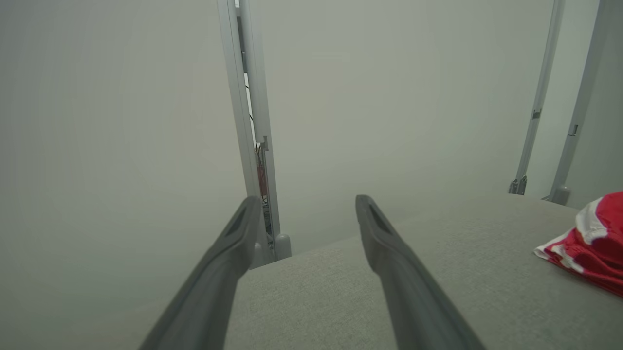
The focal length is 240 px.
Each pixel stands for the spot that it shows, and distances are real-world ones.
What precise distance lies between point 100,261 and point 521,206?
85.7cm

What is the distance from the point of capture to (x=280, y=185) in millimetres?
595

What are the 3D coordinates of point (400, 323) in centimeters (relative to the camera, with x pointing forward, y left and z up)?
(6.4, -2.4, -3.7)

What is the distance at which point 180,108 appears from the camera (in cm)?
45.2

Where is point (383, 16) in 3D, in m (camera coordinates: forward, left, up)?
(0.550, -0.168, 0.400)

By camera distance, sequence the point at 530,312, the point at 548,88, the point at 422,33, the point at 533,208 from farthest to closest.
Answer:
the point at 548,88
the point at 422,33
the point at 533,208
the point at 530,312

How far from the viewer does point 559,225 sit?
1.219ft

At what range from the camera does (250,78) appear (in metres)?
0.494

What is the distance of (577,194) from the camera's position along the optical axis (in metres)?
0.798

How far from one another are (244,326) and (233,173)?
1.164ft

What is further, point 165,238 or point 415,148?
point 415,148

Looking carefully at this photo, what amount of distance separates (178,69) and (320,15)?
311 mm

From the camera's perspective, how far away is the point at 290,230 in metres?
0.650

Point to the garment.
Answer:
[593, 242]

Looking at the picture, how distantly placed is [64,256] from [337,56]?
0.708 metres

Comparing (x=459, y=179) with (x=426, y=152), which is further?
(x=459, y=179)

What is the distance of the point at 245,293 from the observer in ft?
0.957

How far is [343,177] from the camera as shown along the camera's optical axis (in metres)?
0.655
